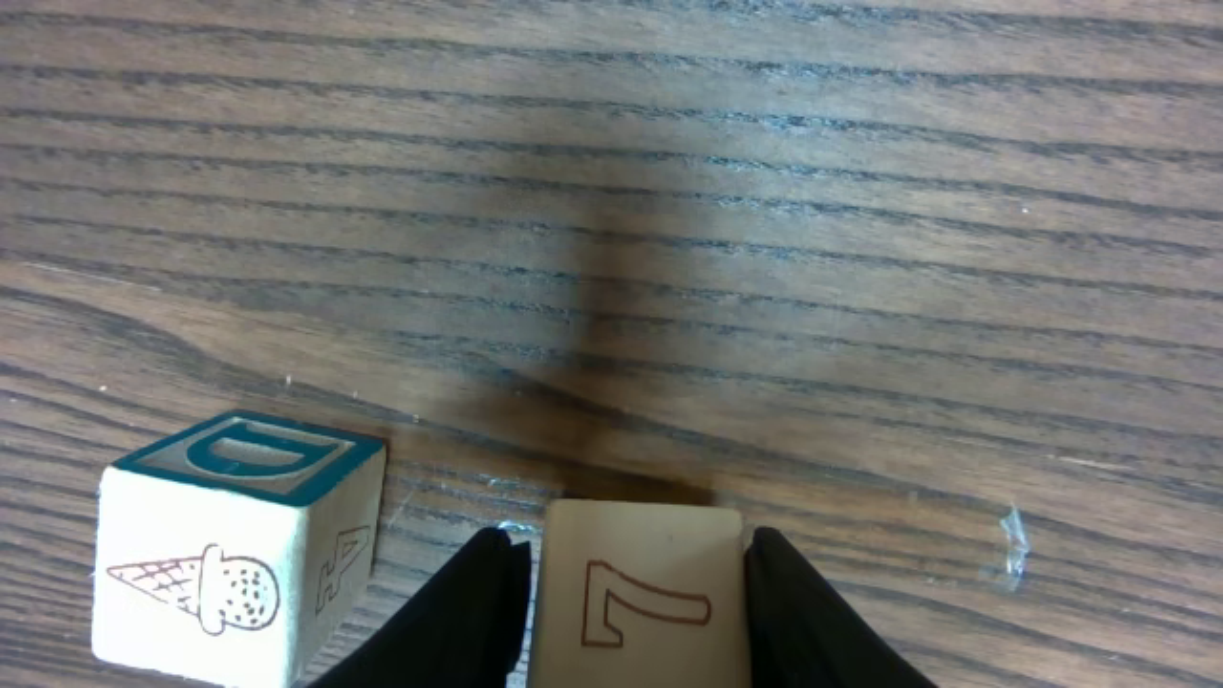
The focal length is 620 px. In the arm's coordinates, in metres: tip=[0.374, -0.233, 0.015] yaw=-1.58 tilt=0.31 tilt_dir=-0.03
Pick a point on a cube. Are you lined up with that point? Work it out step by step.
Cube: pixel (643, 595)
Going straight down, the gripper lands at: (607, 564)
Offset right in the image ~ 0.004 m
Offset up in the image ~ 0.002 m
Image right, in the arm's axes = (cos(yaw), sin(yaw)) = (cos(-1.58), sin(-1.58)) = (-0.009, -1.000)
Image up, in the arm's axes = (-sin(yaw), cos(yaw)) = (1.000, -0.009)
Move = offset right * image right + offset up * image up = 0.004 * (-0.009, -1.000) + 0.002 * (1.000, -0.009) = (0.002, -0.004) m
Target = tip + move = (0.374, -0.233) + (0.002, -0.004) = (0.376, -0.237) m
Length of the move = sqrt(0.002**2 + (-0.004)**2) = 0.004 m
Lined up (within 0.02 m)? 0.004 < 0.02, so yes
